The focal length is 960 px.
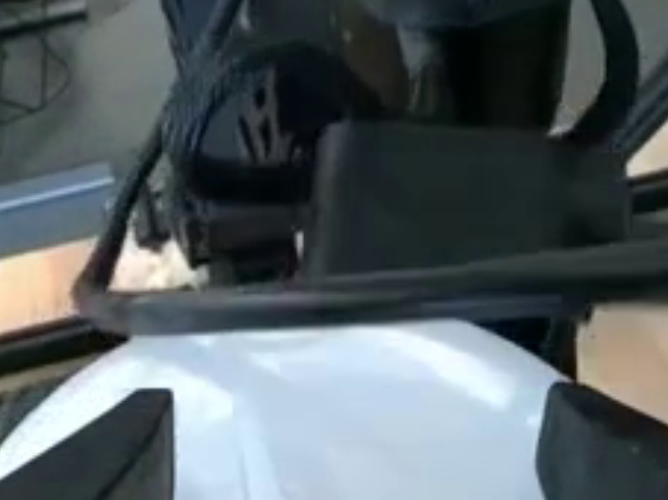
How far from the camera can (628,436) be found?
0.091 m

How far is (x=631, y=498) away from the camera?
8.6 centimetres

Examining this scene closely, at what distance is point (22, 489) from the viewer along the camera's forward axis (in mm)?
75

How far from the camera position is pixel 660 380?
472 millimetres

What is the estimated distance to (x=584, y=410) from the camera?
98 mm

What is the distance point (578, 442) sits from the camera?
3.79 inches

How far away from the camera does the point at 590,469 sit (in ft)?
0.306
